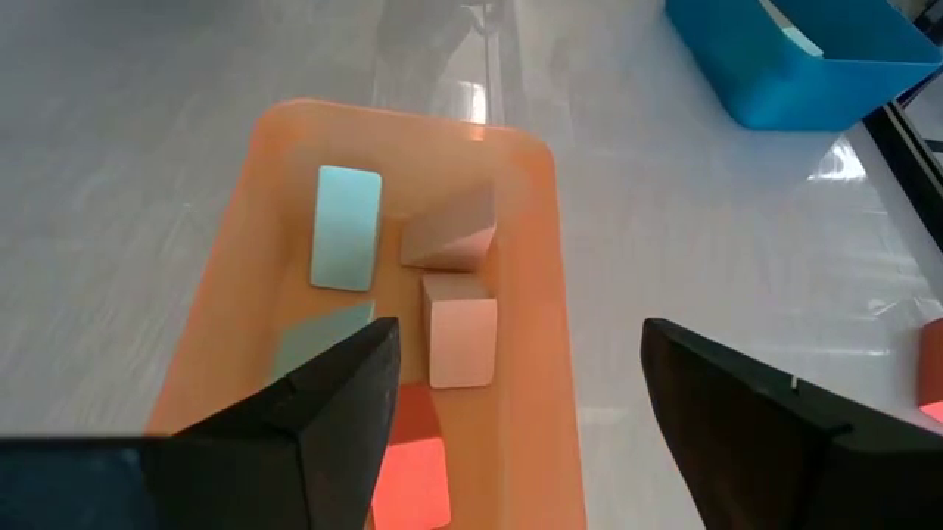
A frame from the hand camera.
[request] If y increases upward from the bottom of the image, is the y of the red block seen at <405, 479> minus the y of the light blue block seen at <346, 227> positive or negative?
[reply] Negative
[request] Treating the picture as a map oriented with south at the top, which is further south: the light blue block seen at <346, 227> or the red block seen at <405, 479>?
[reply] The light blue block
